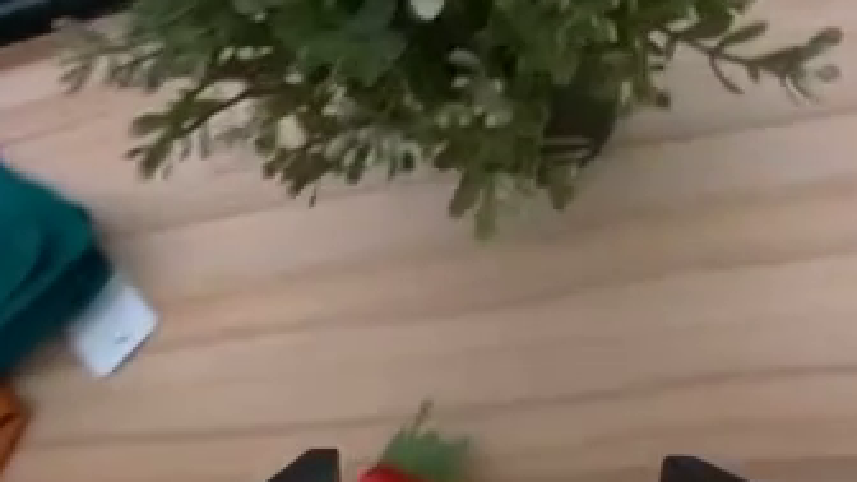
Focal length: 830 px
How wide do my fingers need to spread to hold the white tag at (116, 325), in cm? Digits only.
3.9
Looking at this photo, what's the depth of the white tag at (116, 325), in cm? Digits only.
35.6
